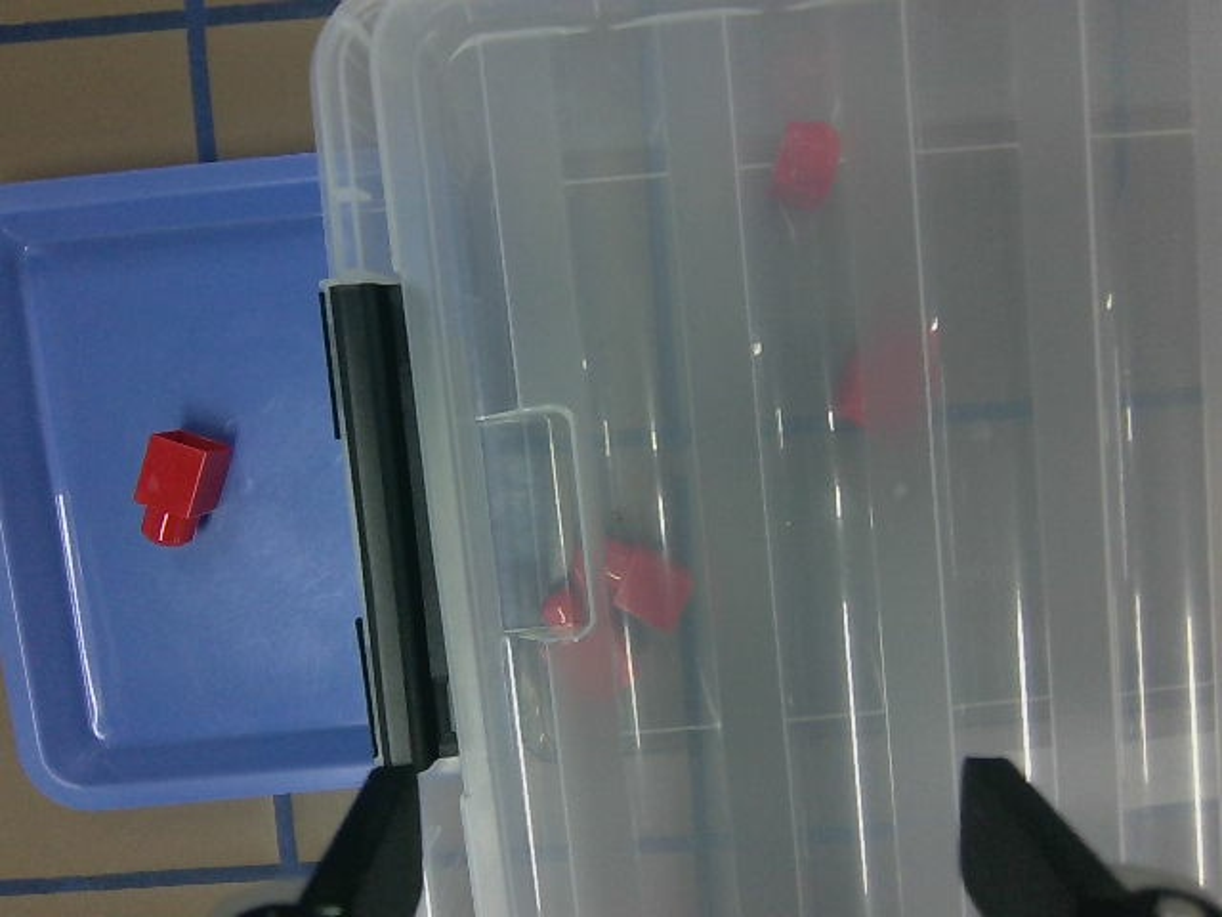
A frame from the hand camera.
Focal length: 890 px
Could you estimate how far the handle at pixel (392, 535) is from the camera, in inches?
Looks like 12.2 in.
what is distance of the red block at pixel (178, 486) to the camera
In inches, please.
Somewhere near 17.7 in.
